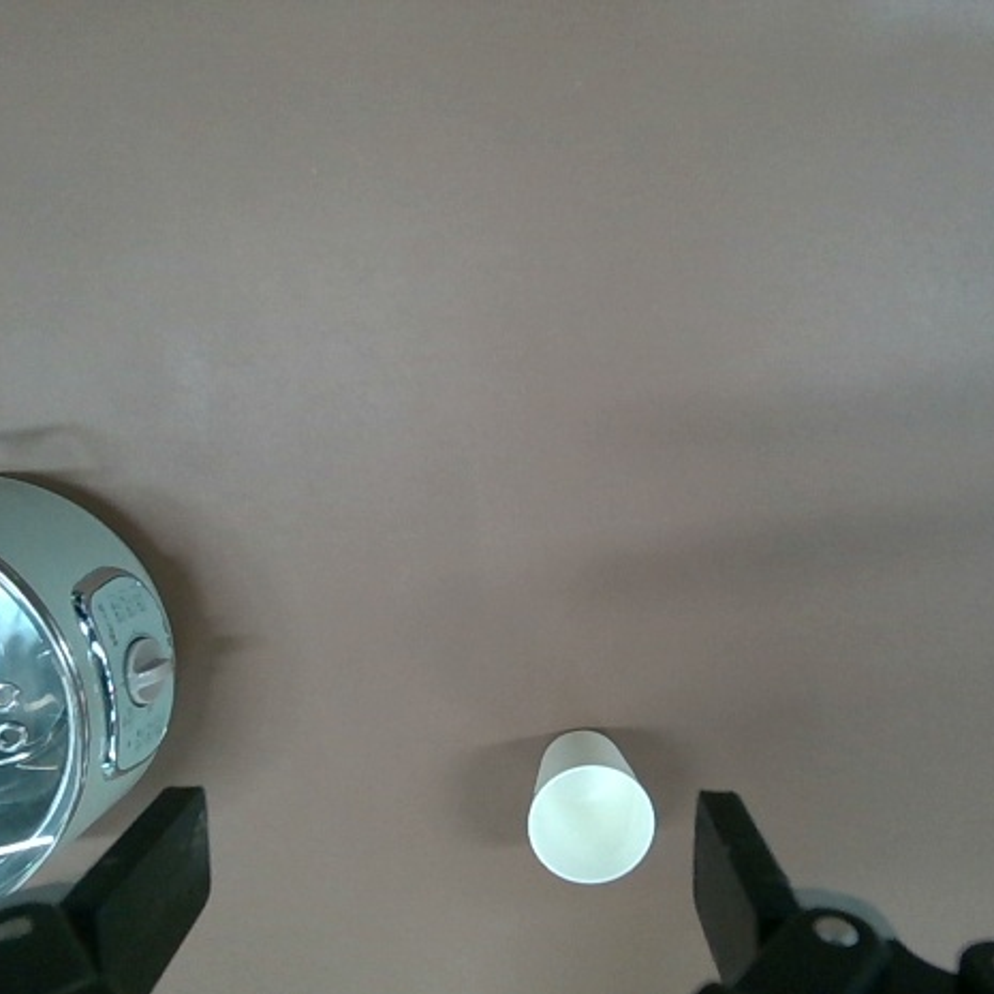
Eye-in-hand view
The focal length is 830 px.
### How far ahead of the fingertips is the cup, measured along the gripper's pointing direction? I need it in centimeters.
34.6 cm

### With respect to the gripper, is the cup located on the left or on the right?
Right

